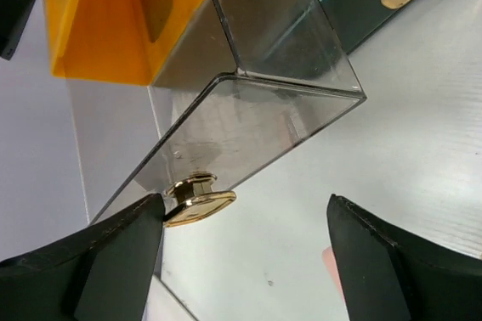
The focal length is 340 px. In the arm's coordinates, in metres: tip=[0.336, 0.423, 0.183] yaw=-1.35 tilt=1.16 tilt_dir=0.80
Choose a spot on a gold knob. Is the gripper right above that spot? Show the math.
Gold knob: pixel (199, 201)
Where the gripper would land: (244, 202)
Gap right in the image: about -0.002 m
Gap up in the image: about 0.002 m
Image right, in the arm's axes = (cos(yaw), sin(yaw)) = (cos(-1.35), sin(-1.35)) = (0.219, -0.976)
Image up, in the arm's axes = (-sin(yaw), cos(yaw)) = (0.976, 0.219)
Move = gap right * image right + gap up * image up = -0.002 * (0.219, -0.976) + 0.002 * (0.976, 0.219) = (0.002, 0.002) m
New position = tip + move = (0.336, 0.423) + (0.002, 0.002) = (0.338, 0.425) m
Length of the move = sqrt(0.002^2 + 0.002^2) = 0.003 m
Lined up (within 0.02 m)? 0.003 < 0.02, so yes
